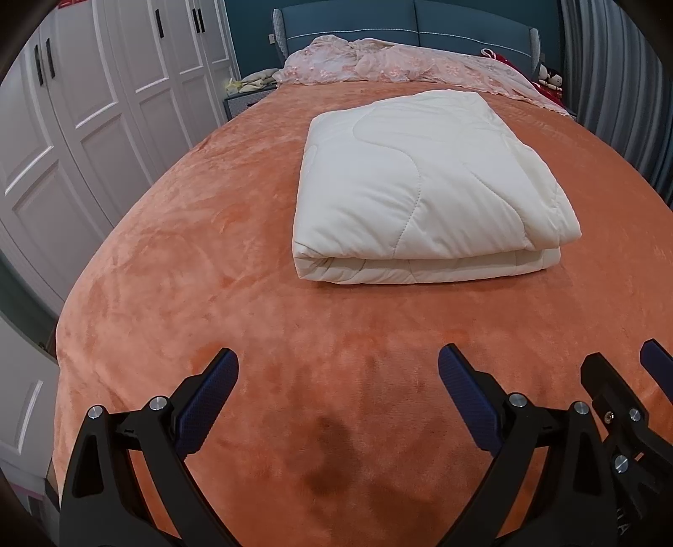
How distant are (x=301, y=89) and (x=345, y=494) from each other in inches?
53.48

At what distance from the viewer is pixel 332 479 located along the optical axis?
0.406 feet

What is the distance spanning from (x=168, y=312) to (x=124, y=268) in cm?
14.5

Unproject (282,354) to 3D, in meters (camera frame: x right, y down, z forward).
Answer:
(-0.041, 0.062, 0.185)

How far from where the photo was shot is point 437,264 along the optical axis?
0.198 m

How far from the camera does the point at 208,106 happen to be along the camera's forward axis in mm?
1303

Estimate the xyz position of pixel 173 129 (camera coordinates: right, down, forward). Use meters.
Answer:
(-0.886, -0.777, 1.040)

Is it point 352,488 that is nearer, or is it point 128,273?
point 352,488

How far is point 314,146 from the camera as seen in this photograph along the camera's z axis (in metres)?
0.235

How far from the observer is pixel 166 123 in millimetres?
983

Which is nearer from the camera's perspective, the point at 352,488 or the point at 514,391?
the point at 352,488

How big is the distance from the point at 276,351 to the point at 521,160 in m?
0.257

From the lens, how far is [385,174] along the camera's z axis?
6.87 inches

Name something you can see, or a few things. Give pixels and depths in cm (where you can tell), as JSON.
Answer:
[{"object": "pink lace cover", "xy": [400, 67]}, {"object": "orange bed cover", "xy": [210, 252], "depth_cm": 27.2}, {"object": "cream quilted comforter", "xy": [420, 185], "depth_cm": 16.6}, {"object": "blue headboard", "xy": [403, 30]}]

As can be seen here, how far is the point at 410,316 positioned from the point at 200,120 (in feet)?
5.593

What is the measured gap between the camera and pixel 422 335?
18.5cm

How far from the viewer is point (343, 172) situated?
0.617 ft

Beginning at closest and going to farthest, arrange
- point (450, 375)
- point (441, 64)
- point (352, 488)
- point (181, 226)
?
point (450, 375) < point (352, 488) < point (181, 226) < point (441, 64)
